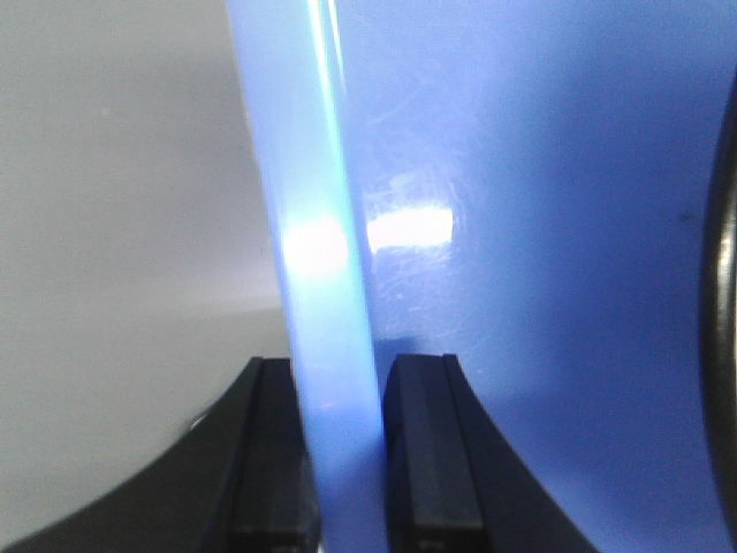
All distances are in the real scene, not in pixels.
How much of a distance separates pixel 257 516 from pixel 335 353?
0.024 metres

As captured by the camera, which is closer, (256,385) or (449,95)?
(256,385)

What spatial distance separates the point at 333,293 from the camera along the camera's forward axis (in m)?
0.083

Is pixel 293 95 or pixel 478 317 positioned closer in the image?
pixel 293 95

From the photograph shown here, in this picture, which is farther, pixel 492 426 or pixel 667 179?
pixel 667 179

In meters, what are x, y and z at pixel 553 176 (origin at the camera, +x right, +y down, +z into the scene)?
(0.052, -0.021, 0.151)

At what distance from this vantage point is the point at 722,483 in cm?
9.1

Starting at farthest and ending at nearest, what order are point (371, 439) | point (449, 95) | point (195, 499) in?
point (449, 95) > point (371, 439) > point (195, 499)

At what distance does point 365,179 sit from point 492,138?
0.116 ft

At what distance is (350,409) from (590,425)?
10.1cm

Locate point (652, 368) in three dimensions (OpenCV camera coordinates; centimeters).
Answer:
(8.1, 3.1, 15.6)

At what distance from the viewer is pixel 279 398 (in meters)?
0.095

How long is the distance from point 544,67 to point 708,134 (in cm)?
4.7

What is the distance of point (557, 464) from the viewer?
159mm

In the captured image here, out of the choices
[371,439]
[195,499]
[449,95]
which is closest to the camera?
[195,499]

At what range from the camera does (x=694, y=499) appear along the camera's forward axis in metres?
0.157

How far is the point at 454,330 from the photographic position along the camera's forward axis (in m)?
0.155

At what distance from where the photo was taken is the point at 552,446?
160mm

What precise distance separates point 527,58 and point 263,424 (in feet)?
0.367

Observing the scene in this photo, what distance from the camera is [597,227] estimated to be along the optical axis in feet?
0.502

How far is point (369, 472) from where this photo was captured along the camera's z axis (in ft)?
0.286

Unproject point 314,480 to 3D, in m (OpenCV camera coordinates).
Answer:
(-0.006, 0.034, 0.084)

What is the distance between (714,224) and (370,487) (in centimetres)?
6.9
